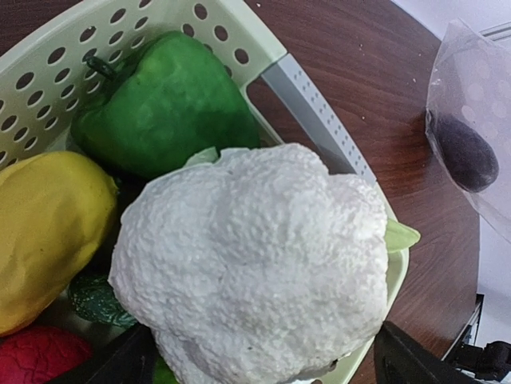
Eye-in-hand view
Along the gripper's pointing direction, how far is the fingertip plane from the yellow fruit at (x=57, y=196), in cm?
Around 1.3 cm forward.
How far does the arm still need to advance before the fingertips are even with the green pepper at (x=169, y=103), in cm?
The green pepper at (x=169, y=103): 3.4 cm.
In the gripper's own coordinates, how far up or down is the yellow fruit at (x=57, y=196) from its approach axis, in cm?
It's 5.3 cm up in the gripper's frame.
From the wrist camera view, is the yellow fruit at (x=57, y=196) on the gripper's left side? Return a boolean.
True
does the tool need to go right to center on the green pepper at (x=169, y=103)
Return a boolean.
False
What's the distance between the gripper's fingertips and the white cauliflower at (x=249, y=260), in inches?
The white cauliflower at (x=249, y=260) is 1.8 in away.
